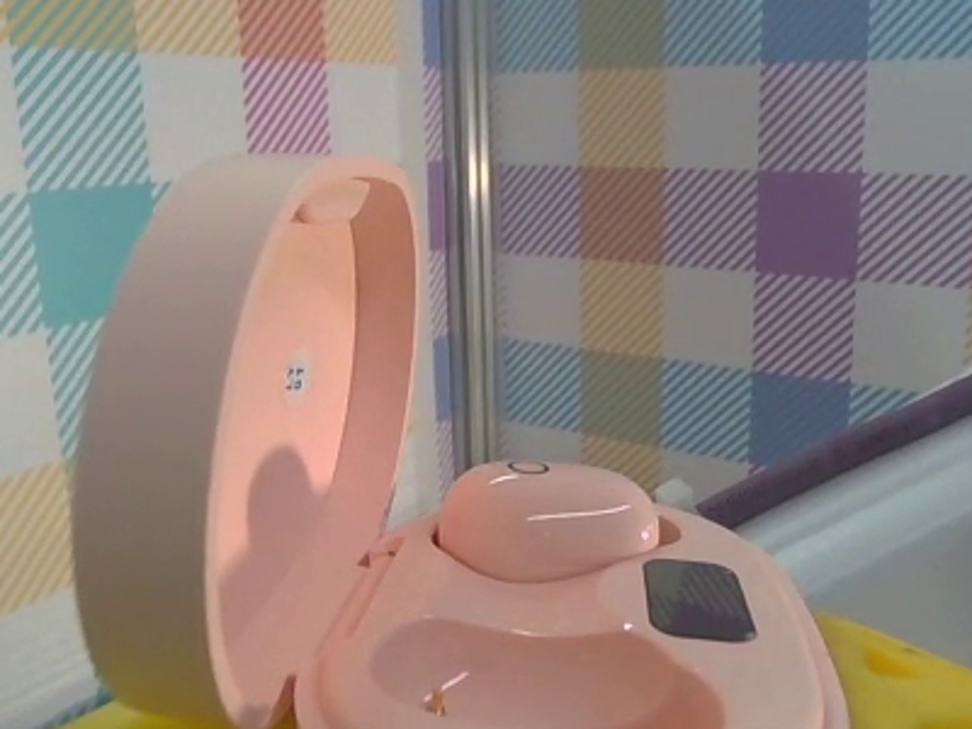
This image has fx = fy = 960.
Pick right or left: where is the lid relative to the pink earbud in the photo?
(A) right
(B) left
(B)
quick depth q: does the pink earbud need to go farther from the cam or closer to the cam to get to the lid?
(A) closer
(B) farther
(A)
